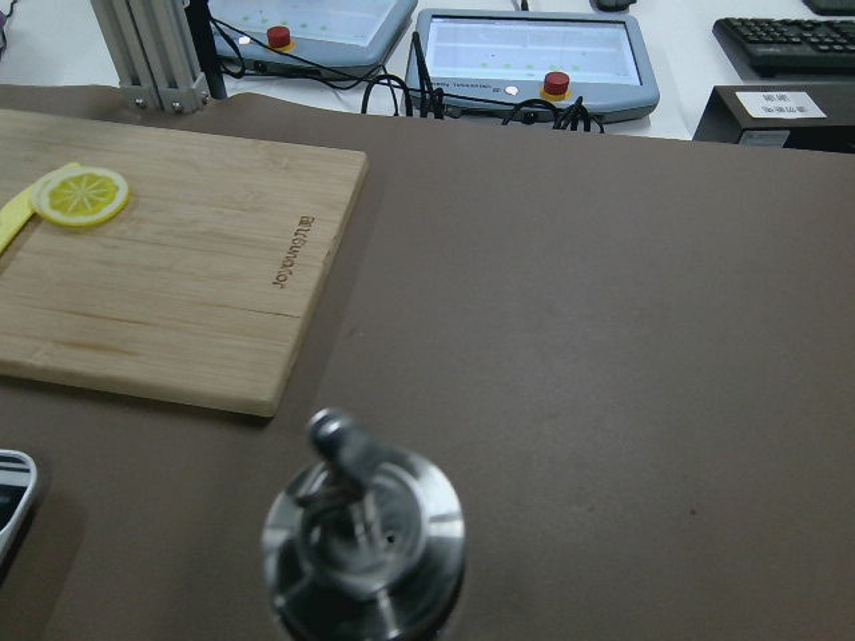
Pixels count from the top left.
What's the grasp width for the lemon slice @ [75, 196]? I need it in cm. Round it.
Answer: 7
